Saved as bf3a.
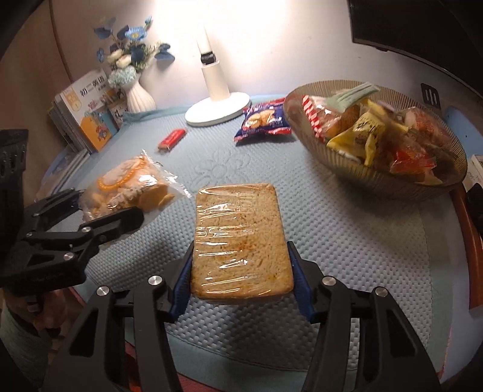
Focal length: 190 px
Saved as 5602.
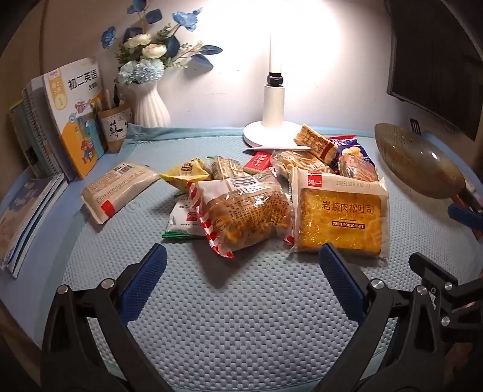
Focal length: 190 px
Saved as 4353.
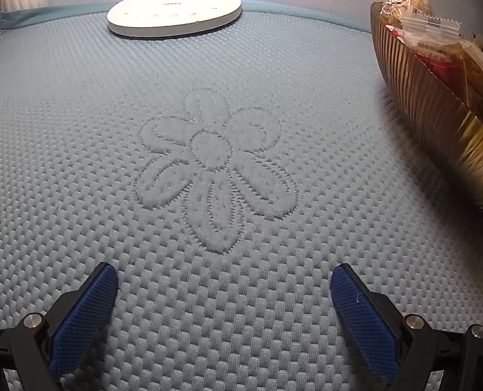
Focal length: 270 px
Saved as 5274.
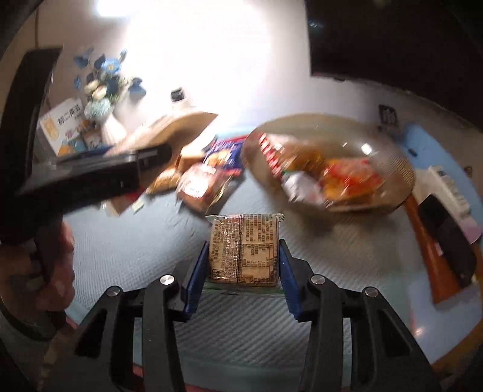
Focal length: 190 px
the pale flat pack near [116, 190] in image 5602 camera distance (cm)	24
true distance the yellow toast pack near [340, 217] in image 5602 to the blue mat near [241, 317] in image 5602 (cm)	14
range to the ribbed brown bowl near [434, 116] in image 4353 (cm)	10
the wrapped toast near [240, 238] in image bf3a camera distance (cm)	10
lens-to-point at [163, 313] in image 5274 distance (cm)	5
